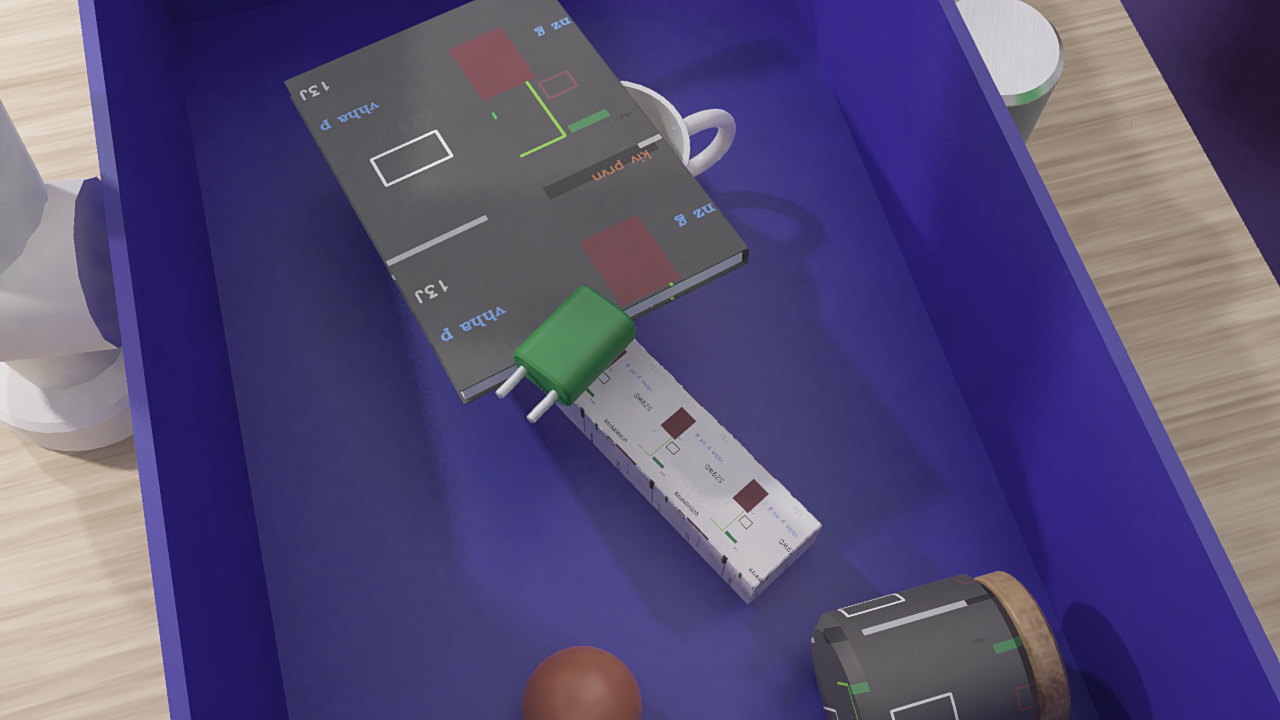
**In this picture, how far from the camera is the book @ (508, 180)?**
64 centimetres, roughly.

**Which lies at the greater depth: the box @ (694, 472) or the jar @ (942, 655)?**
I think the box.

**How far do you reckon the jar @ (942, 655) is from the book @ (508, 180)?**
I'd say 31 centimetres.

